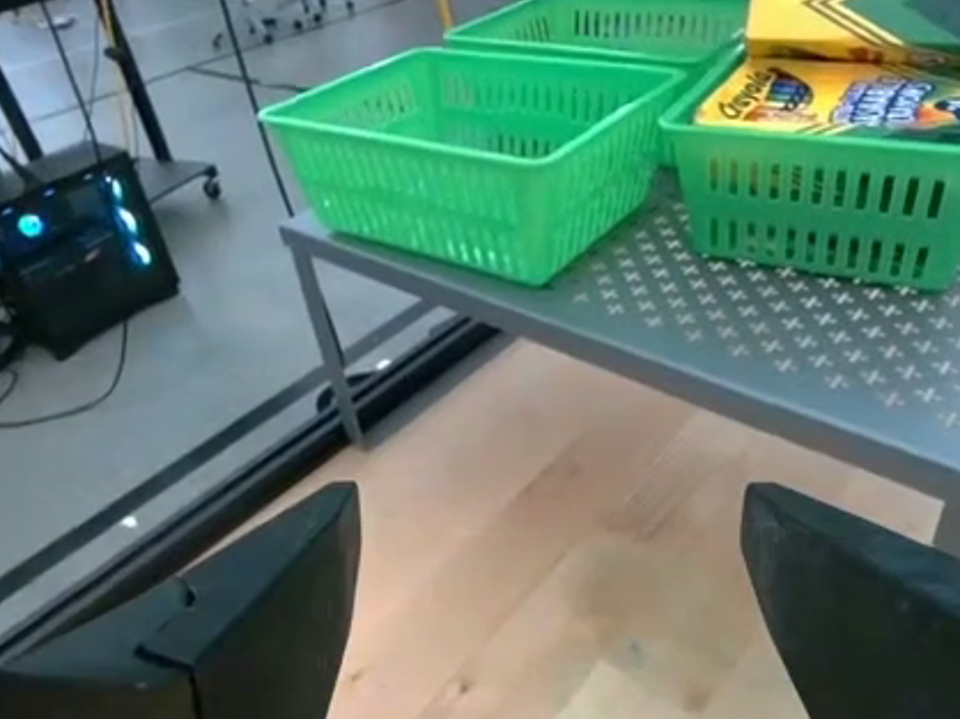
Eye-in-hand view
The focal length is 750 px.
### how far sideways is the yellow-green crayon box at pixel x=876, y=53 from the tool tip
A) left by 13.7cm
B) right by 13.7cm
B

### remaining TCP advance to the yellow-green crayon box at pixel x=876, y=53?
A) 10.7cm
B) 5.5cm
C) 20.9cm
C

